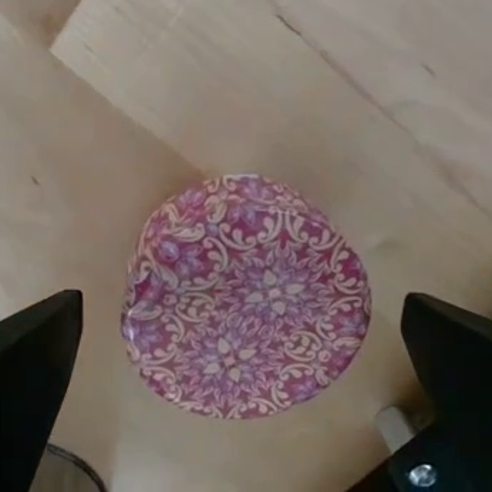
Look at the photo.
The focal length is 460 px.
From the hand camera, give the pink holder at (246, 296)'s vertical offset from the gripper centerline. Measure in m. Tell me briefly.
Looks like 0.008m up.
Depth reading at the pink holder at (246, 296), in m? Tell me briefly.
Around 0.100m.
